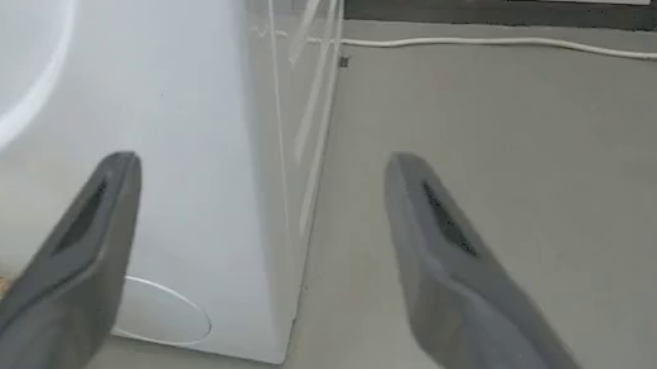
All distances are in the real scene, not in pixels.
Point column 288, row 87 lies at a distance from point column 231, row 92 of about 10 cm.
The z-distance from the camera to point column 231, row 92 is 29 cm.
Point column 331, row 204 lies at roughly 69 cm from the camera.
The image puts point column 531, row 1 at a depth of 82 cm.
